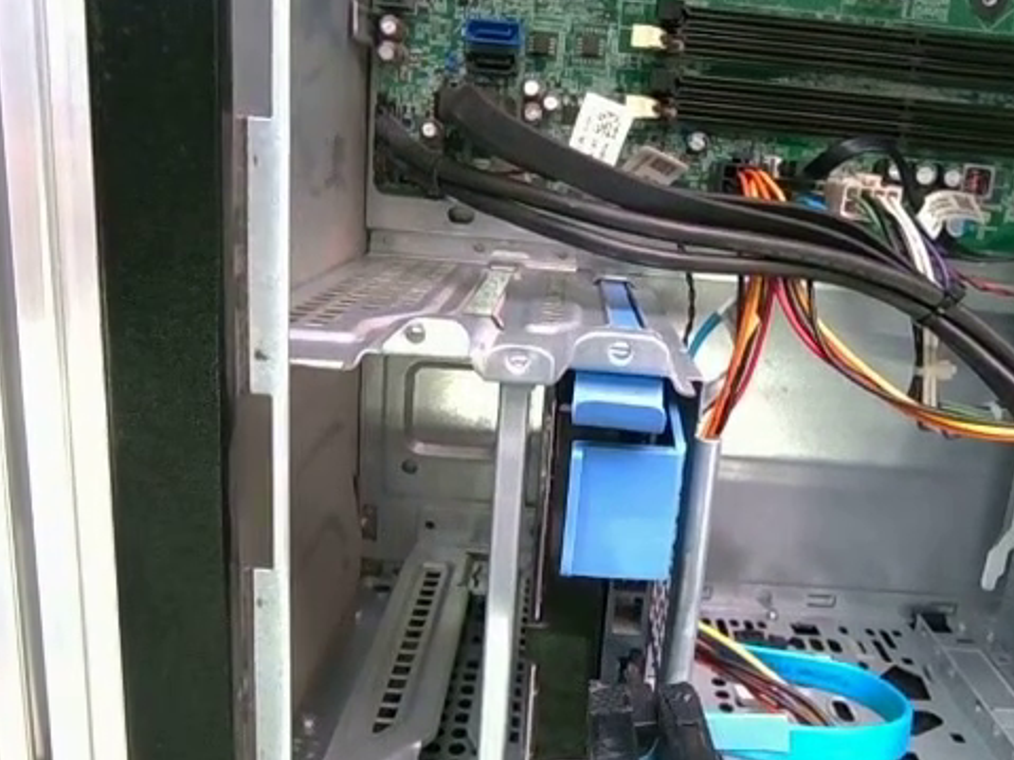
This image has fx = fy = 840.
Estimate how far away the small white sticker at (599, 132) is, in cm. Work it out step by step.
Real size ≈ 1.5 cm
Edges: (591, 155), (611, 99)
Size in the image = √((611 - 591)² + (155 - 99)²) = 59 px
Depth = focal length × real size / size in the image = 840 × 1.5 / 59 = 21.4 cm
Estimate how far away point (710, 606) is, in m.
0.331
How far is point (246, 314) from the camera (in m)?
0.136
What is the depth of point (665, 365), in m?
0.152
